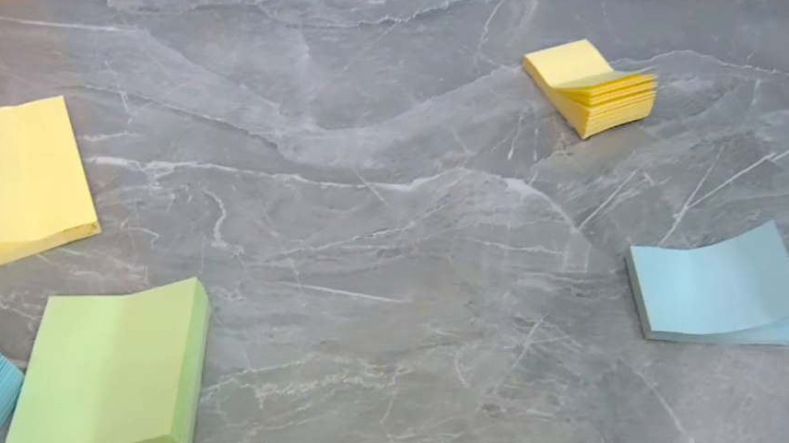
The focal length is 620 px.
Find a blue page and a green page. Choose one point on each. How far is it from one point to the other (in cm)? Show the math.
Blue page: at (724, 293), depth ≈ 32.5 cm
Green page: at (110, 393), depth ≈ 27.3 cm
Difference across the image ≈ 30.2 cm
Depth difference = 32.5 - 27.3 = 5.2 cm
Total distance = sqrt(difference across the image^2 + depth difference^2) = sqrt(30.2^2 + 5.2^2) = 30.6 cm
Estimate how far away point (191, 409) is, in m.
0.276
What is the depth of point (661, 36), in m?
0.465
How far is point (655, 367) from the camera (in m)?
0.313
